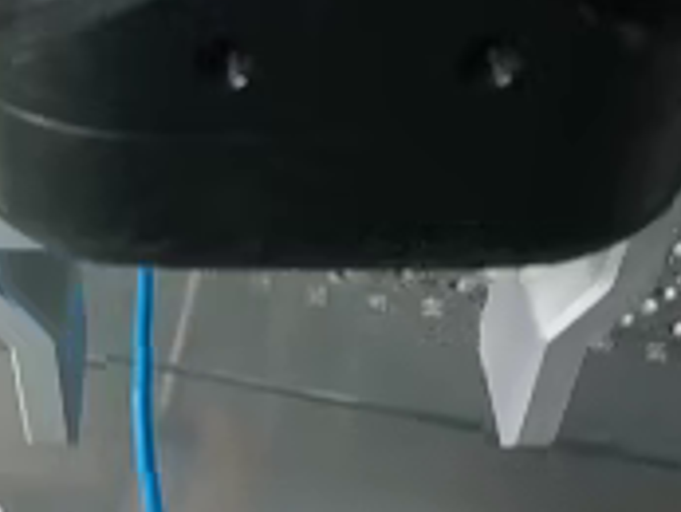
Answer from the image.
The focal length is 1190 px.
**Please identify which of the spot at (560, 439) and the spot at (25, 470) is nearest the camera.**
Should be the spot at (25, 470).

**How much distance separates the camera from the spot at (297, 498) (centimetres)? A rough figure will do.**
The spot at (297, 498) sits about 34 cm away.

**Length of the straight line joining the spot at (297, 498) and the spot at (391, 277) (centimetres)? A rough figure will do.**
approx 12 cm

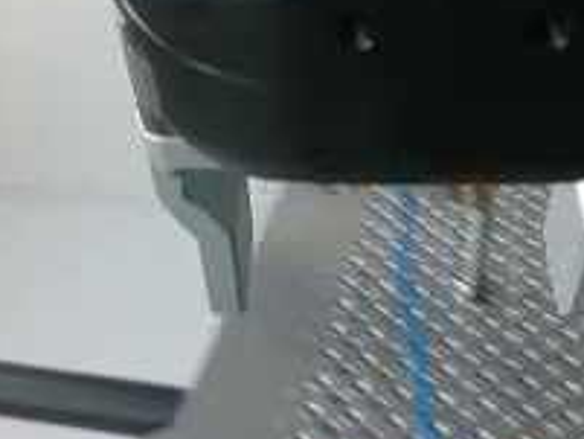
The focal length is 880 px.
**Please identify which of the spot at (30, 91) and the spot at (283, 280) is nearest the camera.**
Should be the spot at (283, 280).

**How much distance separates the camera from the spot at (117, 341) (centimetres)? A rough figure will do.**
The spot at (117, 341) sits about 157 cm away.

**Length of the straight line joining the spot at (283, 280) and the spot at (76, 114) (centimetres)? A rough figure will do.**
approx 136 cm

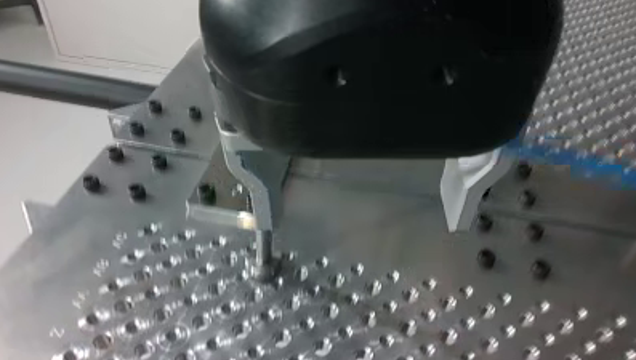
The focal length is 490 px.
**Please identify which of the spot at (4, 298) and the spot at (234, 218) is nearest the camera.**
Should be the spot at (4, 298).

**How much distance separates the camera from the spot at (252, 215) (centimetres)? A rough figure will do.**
The spot at (252, 215) sits about 29 cm away.

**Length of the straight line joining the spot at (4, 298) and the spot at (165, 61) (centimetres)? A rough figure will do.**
approx 165 cm

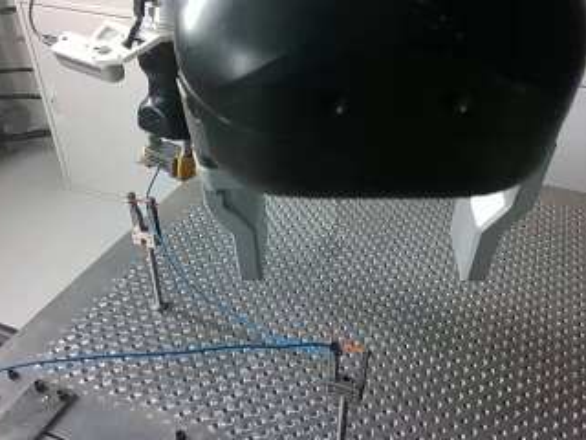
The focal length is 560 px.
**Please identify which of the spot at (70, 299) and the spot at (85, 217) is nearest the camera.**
Should be the spot at (70, 299).

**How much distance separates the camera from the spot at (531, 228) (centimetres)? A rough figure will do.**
The spot at (531, 228) sits about 88 cm away.

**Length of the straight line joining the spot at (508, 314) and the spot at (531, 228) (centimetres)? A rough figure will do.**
approx 22 cm

